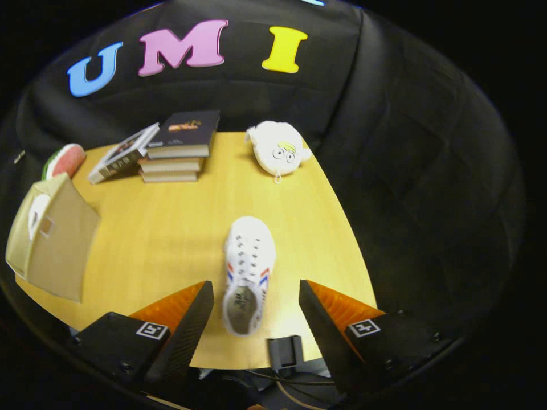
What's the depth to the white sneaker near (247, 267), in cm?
26.0
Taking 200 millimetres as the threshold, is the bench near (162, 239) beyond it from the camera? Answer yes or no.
yes
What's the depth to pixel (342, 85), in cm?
69.3
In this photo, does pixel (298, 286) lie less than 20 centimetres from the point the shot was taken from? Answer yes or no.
no
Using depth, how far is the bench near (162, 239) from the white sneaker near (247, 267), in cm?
21.1
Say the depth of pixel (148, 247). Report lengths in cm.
31.6
